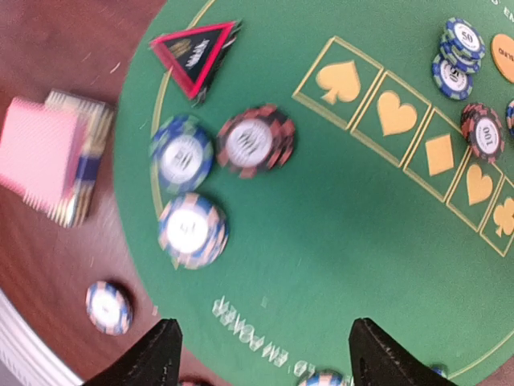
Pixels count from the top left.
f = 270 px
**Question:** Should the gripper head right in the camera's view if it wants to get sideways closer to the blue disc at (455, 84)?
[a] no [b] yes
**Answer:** b

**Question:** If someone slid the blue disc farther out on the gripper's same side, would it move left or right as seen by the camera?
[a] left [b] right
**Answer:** b

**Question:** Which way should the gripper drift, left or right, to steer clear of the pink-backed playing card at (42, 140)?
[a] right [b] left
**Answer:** a

